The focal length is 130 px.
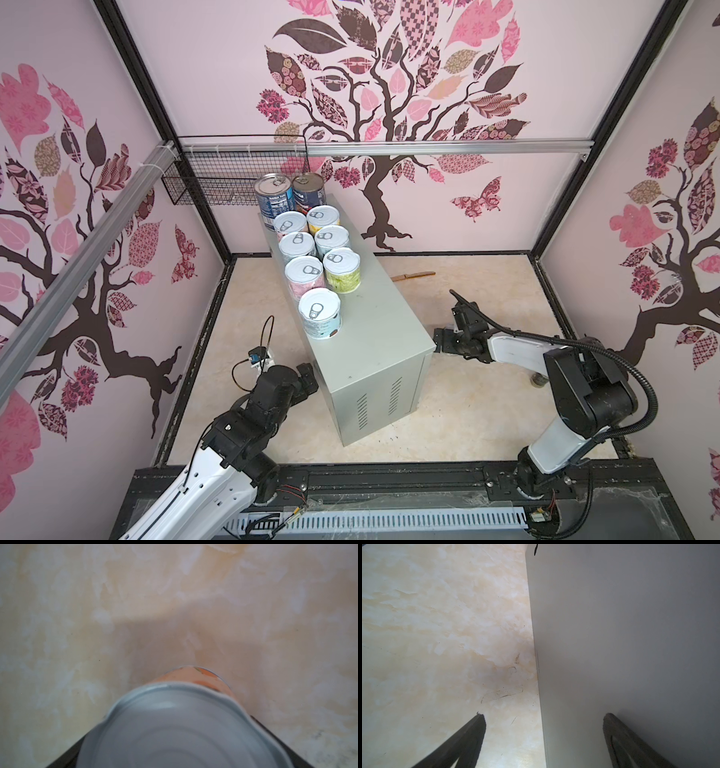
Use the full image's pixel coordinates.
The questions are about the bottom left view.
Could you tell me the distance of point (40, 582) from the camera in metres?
0.13

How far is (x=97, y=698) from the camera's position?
11.9 centimetres

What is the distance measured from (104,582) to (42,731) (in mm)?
142

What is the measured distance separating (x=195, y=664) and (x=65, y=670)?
0.12 meters

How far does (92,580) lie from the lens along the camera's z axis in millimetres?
118

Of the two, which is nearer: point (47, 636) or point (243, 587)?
point (243, 587)

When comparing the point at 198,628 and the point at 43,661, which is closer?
the point at 198,628

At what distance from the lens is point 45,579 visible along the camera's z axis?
125mm

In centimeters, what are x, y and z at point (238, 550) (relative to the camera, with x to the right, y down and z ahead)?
(4.6, -7.6, 9.9)

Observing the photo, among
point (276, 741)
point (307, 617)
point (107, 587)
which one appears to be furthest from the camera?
point (107, 587)

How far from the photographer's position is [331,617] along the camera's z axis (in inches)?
3.61

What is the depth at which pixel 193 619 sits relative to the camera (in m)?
0.10

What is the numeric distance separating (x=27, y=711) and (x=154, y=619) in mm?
149

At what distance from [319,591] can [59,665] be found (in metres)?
0.22

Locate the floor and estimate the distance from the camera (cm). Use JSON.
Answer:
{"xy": [73, 605], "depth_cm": 12.1}

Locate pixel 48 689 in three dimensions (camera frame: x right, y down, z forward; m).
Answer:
(-0.122, 0.030, 0.127)

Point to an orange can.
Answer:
(185,731)

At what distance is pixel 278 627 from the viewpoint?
97 mm

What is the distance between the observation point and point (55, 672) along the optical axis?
12.5cm
